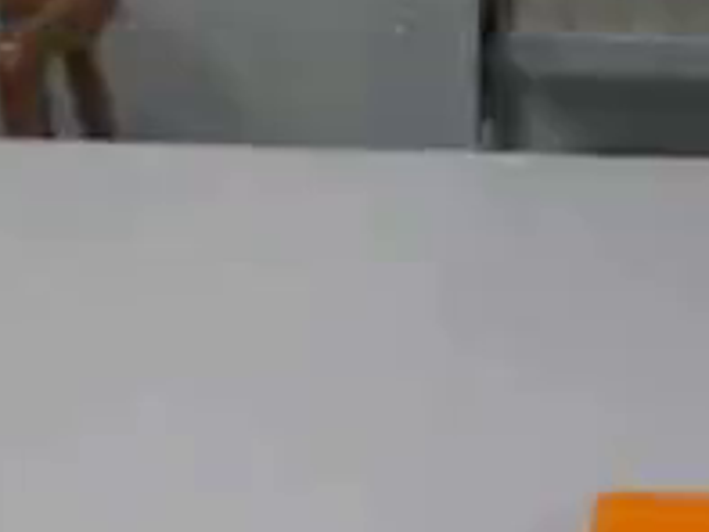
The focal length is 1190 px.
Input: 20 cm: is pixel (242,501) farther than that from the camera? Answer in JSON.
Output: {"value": true}
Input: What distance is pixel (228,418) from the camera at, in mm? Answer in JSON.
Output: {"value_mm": 352}
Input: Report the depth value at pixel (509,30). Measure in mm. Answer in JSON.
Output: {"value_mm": 1128}
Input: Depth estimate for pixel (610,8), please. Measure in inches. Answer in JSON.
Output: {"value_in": 51.4}
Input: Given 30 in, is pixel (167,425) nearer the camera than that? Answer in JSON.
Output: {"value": true}
